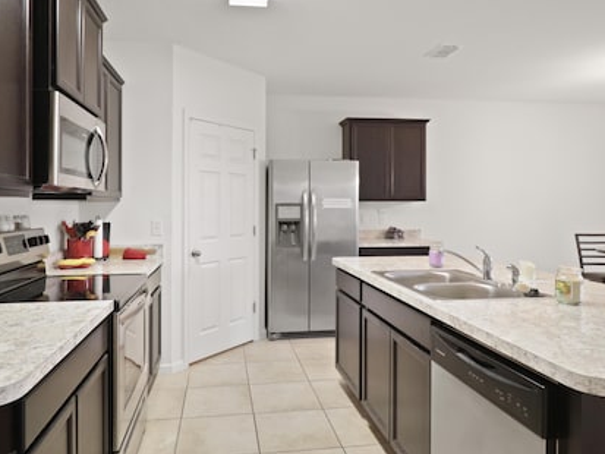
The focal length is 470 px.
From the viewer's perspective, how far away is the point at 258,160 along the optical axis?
4.45m

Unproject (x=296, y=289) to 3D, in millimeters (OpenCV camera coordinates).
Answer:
(-66, 609, 4579)

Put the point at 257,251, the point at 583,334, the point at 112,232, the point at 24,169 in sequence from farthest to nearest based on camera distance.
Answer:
the point at 257,251
the point at 112,232
the point at 24,169
the point at 583,334

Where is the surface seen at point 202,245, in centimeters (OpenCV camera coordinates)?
(-83, 15, 383)

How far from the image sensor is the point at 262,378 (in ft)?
11.4

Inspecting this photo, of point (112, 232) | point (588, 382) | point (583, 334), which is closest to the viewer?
point (588, 382)

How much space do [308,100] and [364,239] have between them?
1715mm

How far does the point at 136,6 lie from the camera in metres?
2.96

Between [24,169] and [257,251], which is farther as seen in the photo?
[257,251]

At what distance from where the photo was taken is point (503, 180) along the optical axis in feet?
19.4

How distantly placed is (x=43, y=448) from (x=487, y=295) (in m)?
1.94

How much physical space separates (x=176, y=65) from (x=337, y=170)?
182 cm

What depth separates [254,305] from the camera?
4465 millimetres

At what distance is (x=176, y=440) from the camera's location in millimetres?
2506

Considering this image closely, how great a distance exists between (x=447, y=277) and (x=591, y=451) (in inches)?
61.6

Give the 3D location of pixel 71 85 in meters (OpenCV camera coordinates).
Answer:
(-1.06, -0.65, 2.09)

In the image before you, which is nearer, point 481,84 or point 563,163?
point 481,84

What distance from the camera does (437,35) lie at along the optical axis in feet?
12.0

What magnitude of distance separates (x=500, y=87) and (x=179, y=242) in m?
3.84

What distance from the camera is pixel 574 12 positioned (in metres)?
3.26

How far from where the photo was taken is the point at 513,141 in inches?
234

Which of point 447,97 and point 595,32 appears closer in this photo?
point 595,32

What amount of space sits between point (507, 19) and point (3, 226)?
11.3 ft
